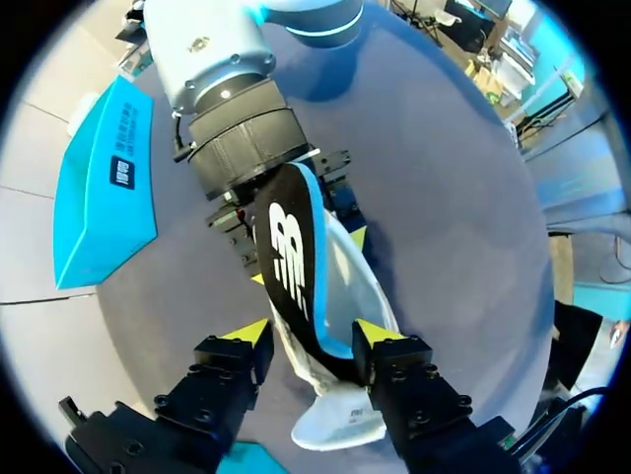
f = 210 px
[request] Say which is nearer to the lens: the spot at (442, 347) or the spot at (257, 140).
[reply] the spot at (257, 140)
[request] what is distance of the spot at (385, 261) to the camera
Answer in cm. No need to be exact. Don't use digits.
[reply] twenty-three centimetres
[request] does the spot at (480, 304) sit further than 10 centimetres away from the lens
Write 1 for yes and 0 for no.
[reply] 1
